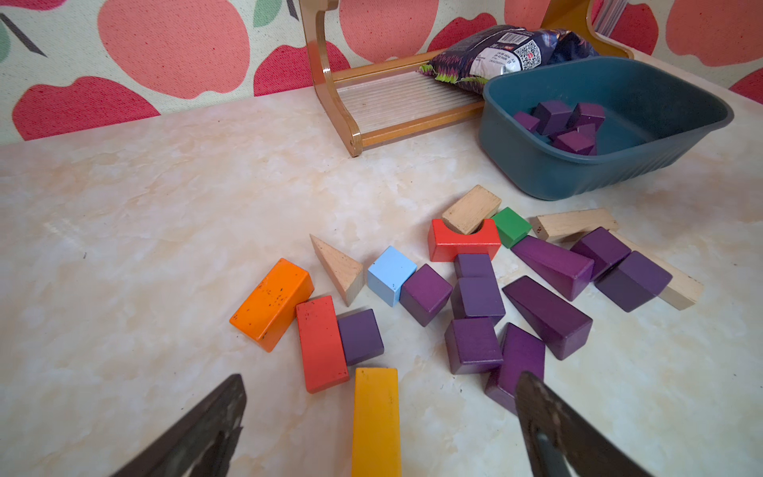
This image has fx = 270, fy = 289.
Were both items moved onto the same ray from the camera without changing their distances, which would be the occluder, the yellow block at pixel x=377, y=403 or the barcode?
The yellow block.
Turn the picture a full 360 degrees. Is the yellow block at pixel x=377, y=403 now to the left or right of the barcode?
Left.
If the yellow block at pixel x=377, y=403 were nudged slightly leftward in the image, would it get farther sideways from the barcode?
Yes.
Trimming the picture strip by strip from its top, does the yellow block at pixel x=377, y=403 survive longer than the barcode?
Yes.
